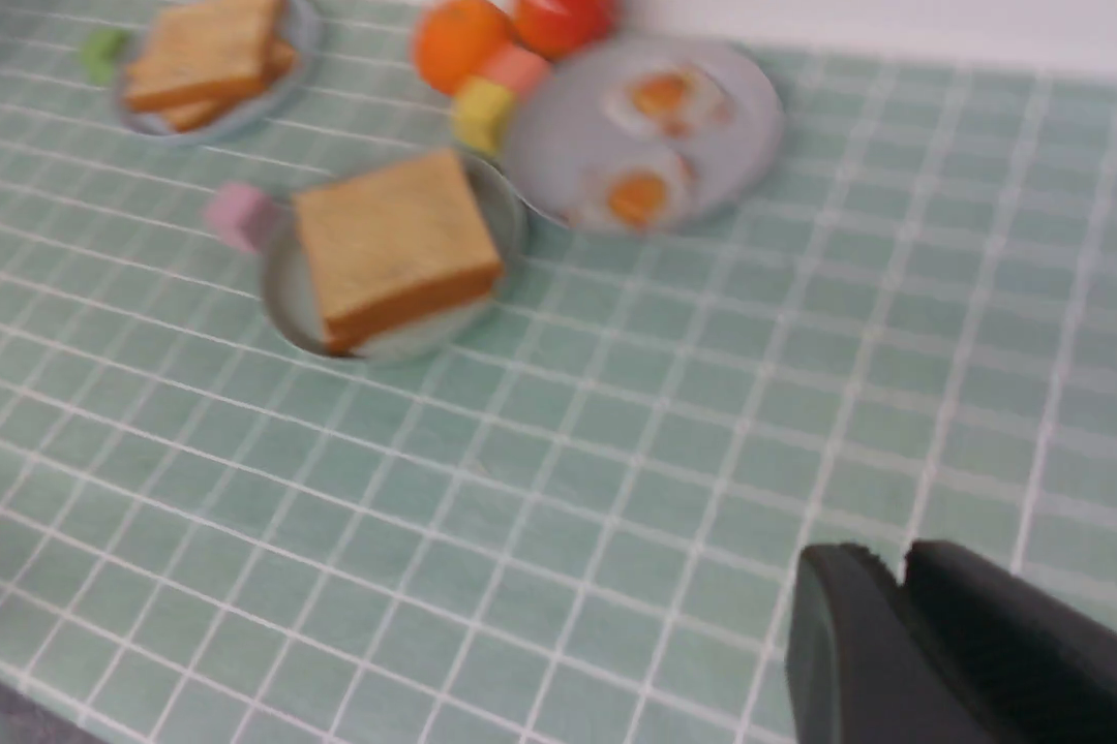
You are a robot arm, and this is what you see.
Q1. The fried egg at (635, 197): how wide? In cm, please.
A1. 8.5 cm

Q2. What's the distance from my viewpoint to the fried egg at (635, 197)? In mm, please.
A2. 625 mm

